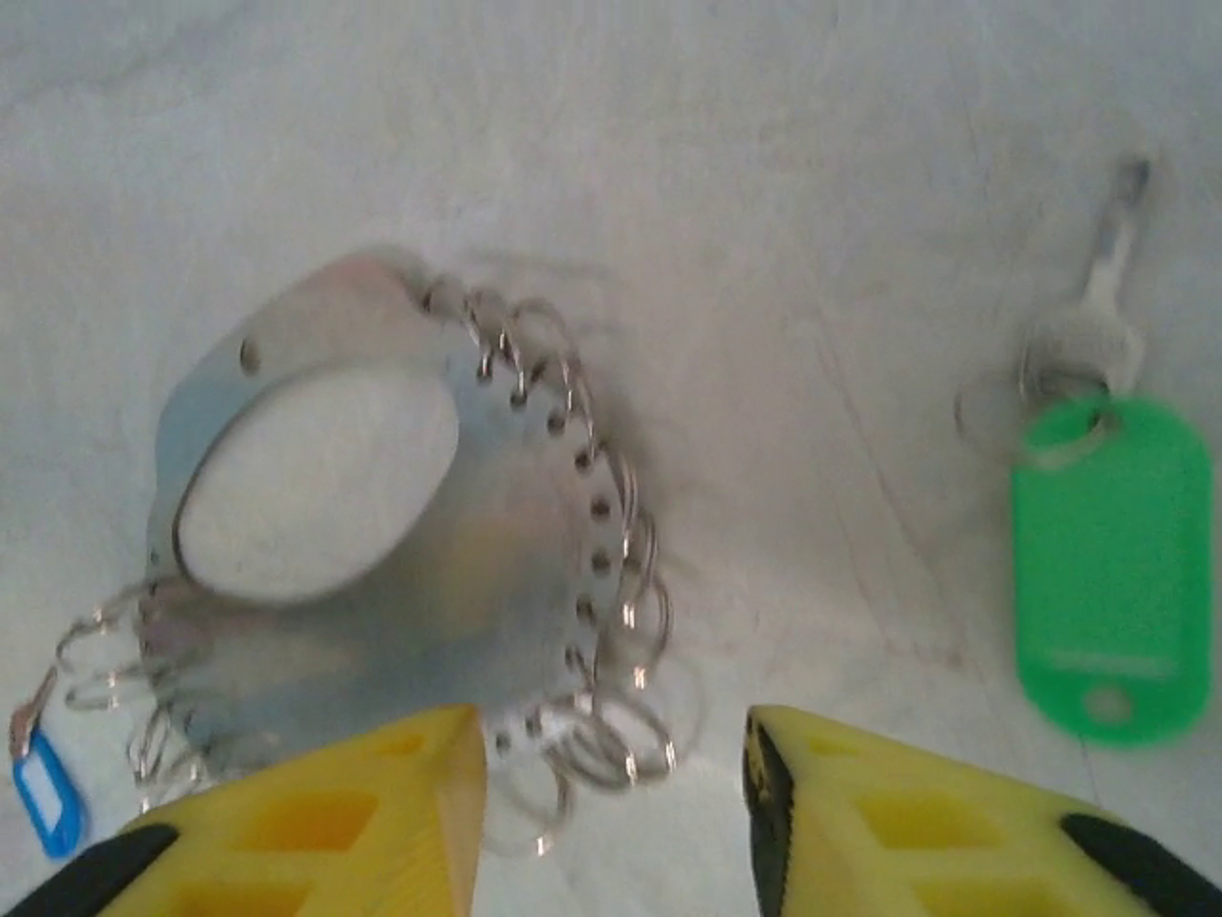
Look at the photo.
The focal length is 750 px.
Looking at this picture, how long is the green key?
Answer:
It's about 0.048 meters long.
